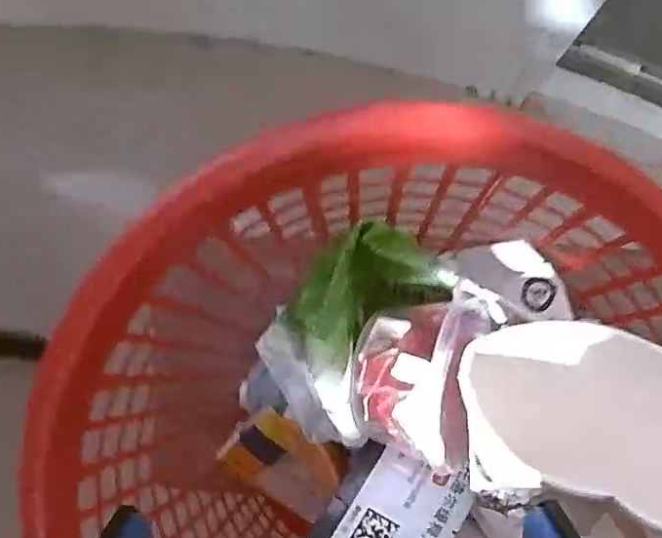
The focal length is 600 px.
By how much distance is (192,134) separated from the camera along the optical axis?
0.58 metres

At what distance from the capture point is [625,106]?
0.54 meters

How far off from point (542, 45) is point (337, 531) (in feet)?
1.39

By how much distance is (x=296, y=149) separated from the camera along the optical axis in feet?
0.52

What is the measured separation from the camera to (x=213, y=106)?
1.927 feet

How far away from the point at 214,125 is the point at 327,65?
0.13 metres

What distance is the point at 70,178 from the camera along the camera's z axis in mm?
580

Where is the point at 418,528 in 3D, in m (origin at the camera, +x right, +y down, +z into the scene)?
(0.031, 0.089, 0.192)

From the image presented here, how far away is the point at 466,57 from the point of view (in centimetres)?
51.0

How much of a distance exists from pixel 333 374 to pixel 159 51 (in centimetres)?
51.7

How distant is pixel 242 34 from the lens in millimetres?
549

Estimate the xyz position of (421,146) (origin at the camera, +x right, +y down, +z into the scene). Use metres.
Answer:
(0.024, -0.034, 0.161)

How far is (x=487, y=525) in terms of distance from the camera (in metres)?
0.20

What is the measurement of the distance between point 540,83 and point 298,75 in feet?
0.78

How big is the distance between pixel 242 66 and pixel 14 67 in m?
0.27

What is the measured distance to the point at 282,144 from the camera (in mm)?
159

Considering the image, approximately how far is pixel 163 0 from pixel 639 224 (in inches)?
18.65

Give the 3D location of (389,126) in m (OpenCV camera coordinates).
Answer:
(0.016, -0.039, 0.159)
